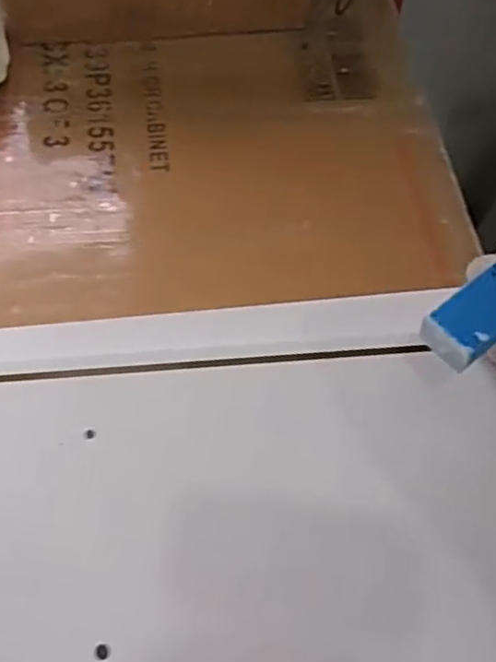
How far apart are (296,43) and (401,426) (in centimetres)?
70.3

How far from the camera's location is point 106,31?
859 millimetres

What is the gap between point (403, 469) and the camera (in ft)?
1.063

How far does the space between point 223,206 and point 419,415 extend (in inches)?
18.92

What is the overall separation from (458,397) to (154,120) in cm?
58.4

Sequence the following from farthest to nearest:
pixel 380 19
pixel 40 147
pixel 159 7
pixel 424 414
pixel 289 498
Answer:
pixel 380 19 → pixel 159 7 → pixel 40 147 → pixel 424 414 → pixel 289 498

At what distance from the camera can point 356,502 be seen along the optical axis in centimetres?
31.3

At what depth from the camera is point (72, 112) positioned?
801 mm

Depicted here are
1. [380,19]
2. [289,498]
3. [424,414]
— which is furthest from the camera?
[380,19]

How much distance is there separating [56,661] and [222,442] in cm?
11.9

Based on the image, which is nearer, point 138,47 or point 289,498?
point 289,498

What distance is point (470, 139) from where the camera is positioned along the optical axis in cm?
152.2

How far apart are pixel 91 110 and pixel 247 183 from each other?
0.211 metres

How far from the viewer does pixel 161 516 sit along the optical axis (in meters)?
0.293

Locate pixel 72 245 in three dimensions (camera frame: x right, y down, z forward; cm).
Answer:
(-19.3, -9.2, 71.4)

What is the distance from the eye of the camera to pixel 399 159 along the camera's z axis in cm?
81.4

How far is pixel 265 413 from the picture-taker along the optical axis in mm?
327

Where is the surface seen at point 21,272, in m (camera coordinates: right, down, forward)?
(-0.242, -0.062, 0.690)

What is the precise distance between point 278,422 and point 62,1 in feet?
2.263

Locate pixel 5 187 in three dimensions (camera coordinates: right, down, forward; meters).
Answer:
(-0.278, -0.162, 0.738)

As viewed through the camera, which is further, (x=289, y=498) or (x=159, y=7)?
(x=159, y=7)

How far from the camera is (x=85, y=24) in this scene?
0.842 metres

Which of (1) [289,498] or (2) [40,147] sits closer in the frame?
(1) [289,498]
